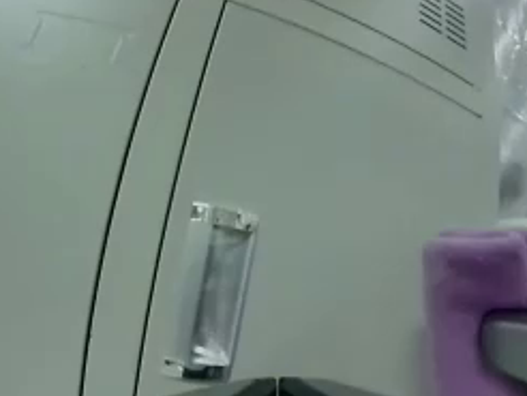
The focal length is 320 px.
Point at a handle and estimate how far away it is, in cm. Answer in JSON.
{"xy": [217, 253], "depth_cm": 19.3}
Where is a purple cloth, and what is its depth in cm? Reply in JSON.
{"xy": [478, 272], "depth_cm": 12.8}
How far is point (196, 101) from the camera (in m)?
0.195
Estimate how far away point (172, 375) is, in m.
0.178
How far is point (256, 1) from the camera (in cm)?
21.4
